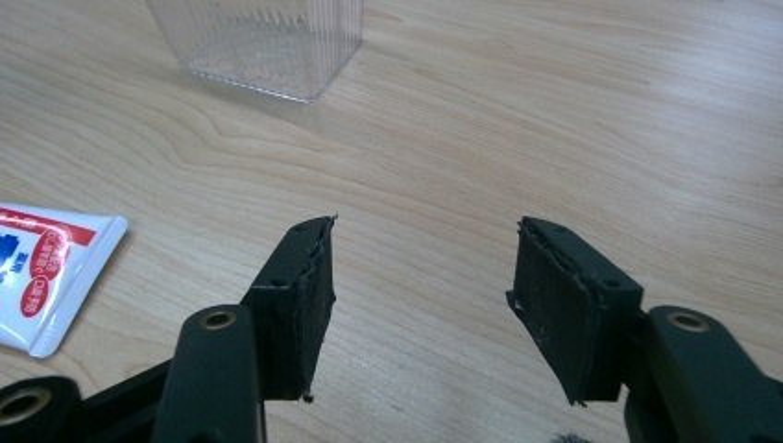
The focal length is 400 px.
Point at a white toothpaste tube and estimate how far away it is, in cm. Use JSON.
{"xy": [58, 244], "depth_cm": 16.3}
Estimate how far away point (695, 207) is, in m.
0.20
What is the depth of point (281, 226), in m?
0.18
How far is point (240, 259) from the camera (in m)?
0.17
